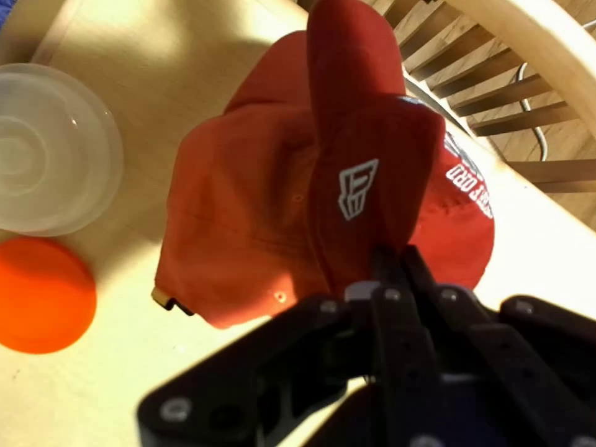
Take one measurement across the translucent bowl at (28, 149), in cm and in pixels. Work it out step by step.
Physical size ≈ 19.1 cm
Edges: (13, 231), (44, 66)
Apparent size = √((44 − 13)² + (231 − 66)²) = 168 px
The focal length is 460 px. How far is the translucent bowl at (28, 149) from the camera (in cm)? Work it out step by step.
Distance from the camera = focal length × physical size / apparent size = 460 × 19.1 / 168 = 52.3 cm
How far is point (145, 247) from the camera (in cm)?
58.6
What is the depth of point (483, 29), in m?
0.506
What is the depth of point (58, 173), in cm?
51.6
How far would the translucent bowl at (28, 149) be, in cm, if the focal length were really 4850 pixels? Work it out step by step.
Distance from the camera = focal length × physical size / apparent size = 4850 × 19.1 / 168 = 551.4 cm
